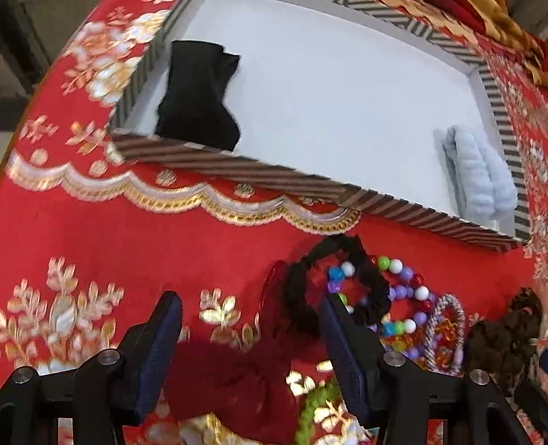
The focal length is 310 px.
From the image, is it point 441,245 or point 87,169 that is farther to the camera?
point 441,245

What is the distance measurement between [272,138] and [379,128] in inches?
3.63

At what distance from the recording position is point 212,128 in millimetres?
165

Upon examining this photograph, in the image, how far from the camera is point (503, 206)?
195mm

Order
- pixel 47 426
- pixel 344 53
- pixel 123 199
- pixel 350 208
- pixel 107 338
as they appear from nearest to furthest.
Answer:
pixel 47 426
pixel 107 338
pixel 123 199
pixel 350 208
pixel 344 53

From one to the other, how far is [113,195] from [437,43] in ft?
1.170

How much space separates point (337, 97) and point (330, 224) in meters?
0.108

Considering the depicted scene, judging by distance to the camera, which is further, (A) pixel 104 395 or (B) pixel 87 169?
(B) pixel 87 169

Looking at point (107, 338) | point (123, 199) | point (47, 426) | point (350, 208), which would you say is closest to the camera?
point (47, 426)

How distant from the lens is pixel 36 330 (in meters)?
0.142

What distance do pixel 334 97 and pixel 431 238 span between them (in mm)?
134

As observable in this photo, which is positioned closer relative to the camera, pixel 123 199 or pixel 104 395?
pixel 104 395

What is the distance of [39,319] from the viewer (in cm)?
14.5

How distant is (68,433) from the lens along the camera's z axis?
127mm

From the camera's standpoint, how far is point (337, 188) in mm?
174

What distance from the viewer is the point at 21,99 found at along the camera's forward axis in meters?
0.906

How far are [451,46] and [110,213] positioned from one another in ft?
1.236

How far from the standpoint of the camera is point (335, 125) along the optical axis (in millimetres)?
223

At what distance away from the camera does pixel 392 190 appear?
0.215 metres

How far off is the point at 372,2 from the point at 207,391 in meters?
0.360

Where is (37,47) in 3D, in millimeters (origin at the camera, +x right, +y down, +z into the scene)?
(-847, -654, 730)

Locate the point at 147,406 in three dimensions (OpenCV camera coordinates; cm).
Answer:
(-3.3, 5.0, 6.7)

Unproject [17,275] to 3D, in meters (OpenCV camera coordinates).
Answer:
(-0.167, 0.034, 0.146)
